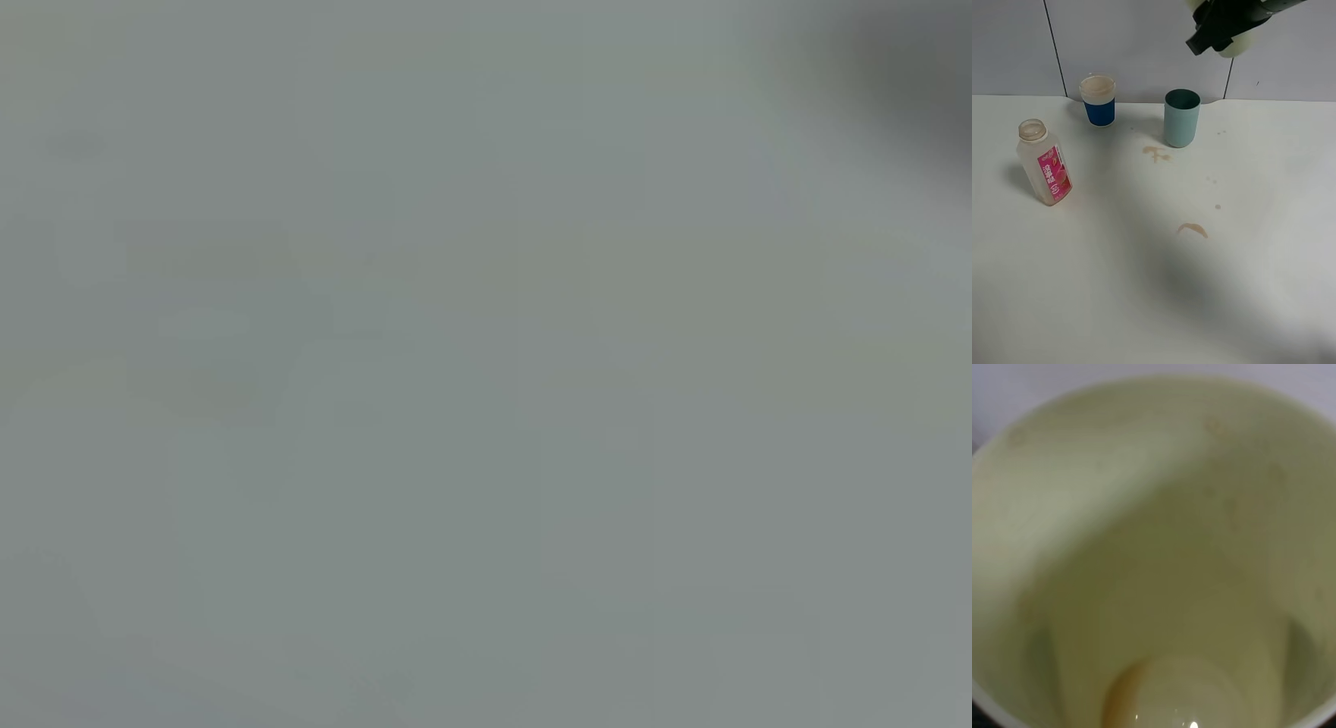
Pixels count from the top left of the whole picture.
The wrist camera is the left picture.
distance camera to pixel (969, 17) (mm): 441
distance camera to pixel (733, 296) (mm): 391
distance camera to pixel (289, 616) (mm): 348
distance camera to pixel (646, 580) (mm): 350
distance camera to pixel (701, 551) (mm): 353
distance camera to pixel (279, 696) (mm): 338
